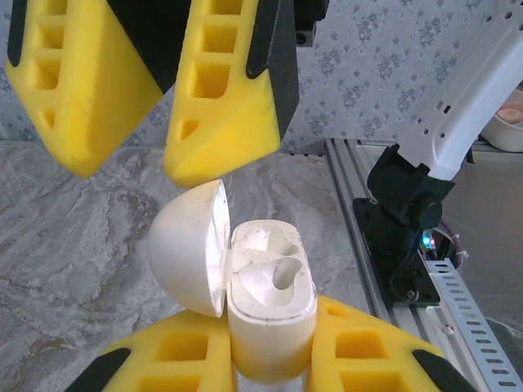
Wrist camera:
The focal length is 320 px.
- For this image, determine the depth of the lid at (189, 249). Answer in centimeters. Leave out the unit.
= 6.5
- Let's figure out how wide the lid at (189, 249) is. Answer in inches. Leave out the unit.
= 0.7
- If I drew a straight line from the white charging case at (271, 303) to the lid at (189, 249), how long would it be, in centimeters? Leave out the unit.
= 2.0
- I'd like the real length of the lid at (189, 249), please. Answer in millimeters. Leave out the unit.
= 27
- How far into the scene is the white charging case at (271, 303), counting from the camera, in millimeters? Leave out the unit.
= 66
